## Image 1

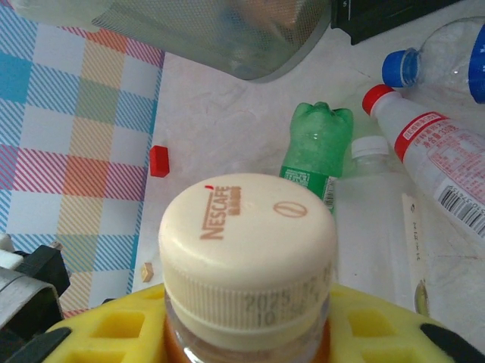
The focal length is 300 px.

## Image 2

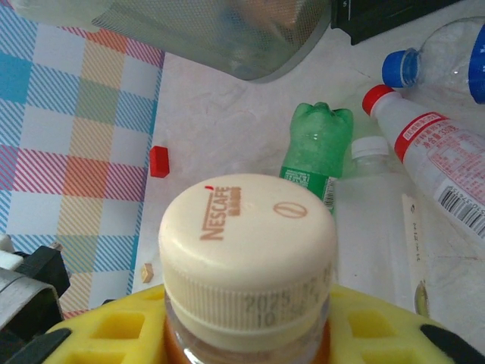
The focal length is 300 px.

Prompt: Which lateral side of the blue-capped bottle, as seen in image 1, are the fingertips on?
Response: left

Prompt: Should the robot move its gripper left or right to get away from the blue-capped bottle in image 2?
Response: left

